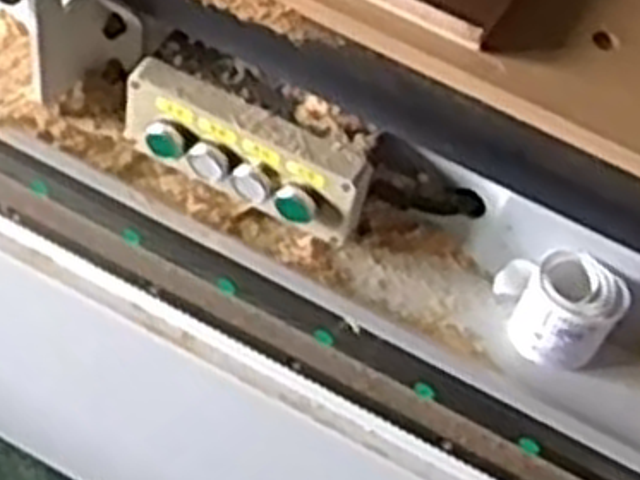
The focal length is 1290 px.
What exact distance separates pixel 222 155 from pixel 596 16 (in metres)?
0.263

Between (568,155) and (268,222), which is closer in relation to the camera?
(568,155)

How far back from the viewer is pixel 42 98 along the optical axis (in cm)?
92.6

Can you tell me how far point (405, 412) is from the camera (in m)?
0.939

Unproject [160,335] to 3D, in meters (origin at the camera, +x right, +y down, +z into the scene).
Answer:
(-0.136, 0.081, 1.094)

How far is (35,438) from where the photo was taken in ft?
4.674

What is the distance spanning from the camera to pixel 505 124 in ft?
2.638

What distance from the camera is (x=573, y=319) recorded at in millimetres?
821

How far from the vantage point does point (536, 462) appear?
2.979 ft

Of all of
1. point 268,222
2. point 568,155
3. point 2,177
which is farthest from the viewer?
point 2,177

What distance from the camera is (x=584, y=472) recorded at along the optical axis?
0.880m

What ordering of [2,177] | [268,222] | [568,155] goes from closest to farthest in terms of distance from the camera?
1. [568,155]
2. [268,222]
3. [2,177]

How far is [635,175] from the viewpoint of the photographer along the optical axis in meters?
0.783

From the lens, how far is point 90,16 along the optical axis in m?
0.938

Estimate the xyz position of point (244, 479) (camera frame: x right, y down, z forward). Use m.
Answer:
(-0.076, 0.240, 1.291)

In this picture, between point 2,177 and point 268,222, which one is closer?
point 268,222

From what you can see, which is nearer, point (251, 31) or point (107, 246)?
point (251, 31)

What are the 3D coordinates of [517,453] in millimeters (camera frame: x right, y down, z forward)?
(140, 152, 915)

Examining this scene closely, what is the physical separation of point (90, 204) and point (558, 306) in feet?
1.124

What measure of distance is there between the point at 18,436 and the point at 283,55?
2.490ft

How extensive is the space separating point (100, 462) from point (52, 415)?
0.073 meters

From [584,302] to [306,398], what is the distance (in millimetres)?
315

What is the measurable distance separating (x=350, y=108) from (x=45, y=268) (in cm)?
39.6
